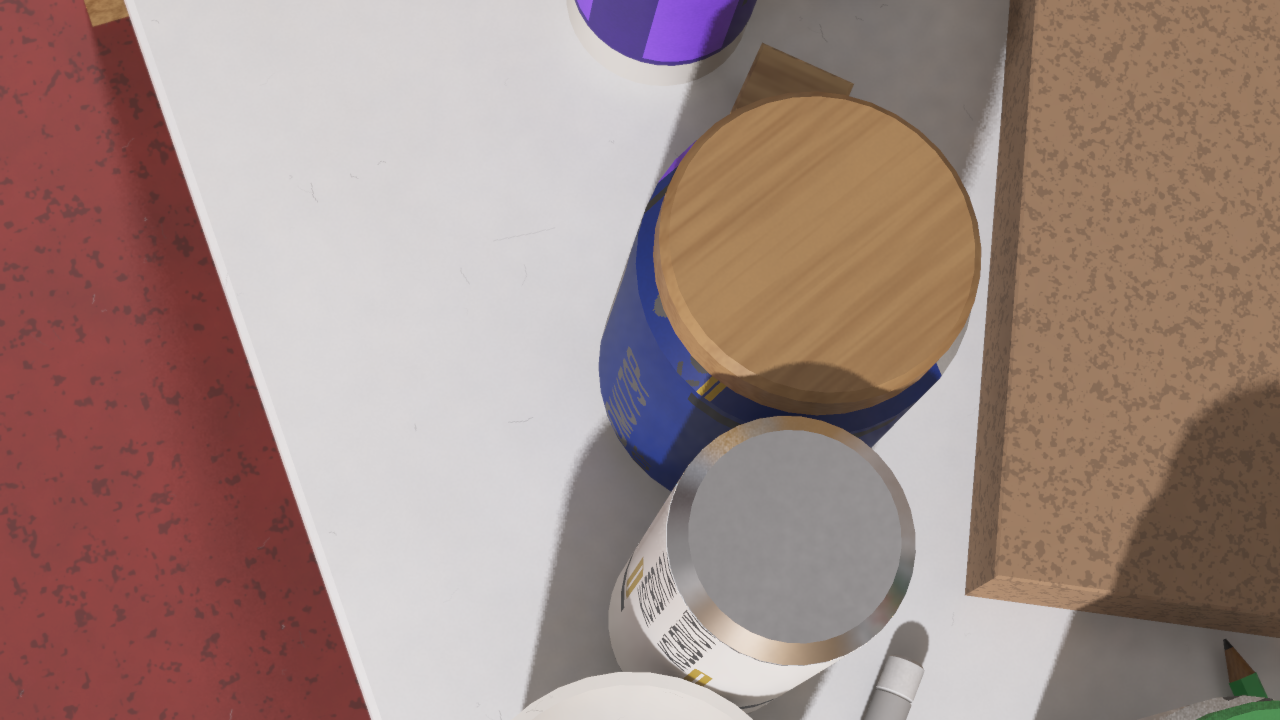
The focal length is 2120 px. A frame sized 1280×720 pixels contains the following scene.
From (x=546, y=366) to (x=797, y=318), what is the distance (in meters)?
0.130

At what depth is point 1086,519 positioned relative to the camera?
1.827 feet

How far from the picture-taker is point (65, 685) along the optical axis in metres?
1.142

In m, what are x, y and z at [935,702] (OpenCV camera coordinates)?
(0.080, 0.092, 0.572)

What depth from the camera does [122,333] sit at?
119.4cm

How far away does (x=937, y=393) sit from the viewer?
59.4cm

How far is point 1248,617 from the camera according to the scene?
562 millimetres

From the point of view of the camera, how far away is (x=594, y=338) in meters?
0.587

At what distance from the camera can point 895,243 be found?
1.562 ft

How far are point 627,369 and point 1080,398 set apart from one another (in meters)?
0.127

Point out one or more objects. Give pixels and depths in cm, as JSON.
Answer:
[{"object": "can", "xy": [766, 562], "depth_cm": 43.9}]

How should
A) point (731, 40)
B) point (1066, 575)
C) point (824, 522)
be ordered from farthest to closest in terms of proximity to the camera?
point (731, 40) → point (1066, 575) → point (824, 522)

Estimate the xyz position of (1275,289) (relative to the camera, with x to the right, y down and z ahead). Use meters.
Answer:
(0.173, -0.019, 0.580)

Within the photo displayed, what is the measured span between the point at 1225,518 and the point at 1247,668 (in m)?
0.045

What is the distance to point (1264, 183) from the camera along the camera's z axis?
58.8 cm

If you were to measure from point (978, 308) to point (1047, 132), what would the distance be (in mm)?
54

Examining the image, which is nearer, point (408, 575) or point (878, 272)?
point (878, 272)
